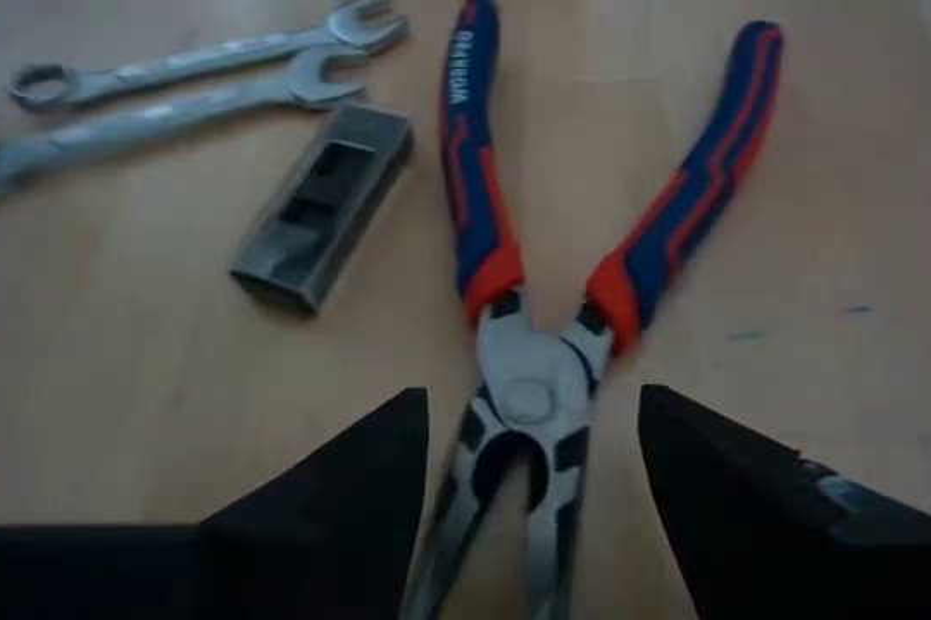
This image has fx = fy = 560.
how much further does the gripper need to advance to be level with the small black-and-silver bar at (324, 205)
5.5 centimetres
In the eye-in-hand camera, how far vertically is the red-and-blue-handled pliers at (671, 229) from the gripper's approach line?
2.9 centimetres up
Left/right offset of the small black-and-silver bar at (324, 205) with respect to the end effector?
5.2 centimetres to the left
How far should the end effector advance along its axis to be level with the red-and-blue-handled pliers at (671, 229)?
3.5 centimetres
how far is the red-and-blue-handled pliers at (671, 229) off the gripper centerline, left or right?
3.6 centimetres to the right
Tell me whether the small black-and-silver bar at (324, 205) is above or below the gripper axis in the wrist view, and how far.
3.2 centimetres up
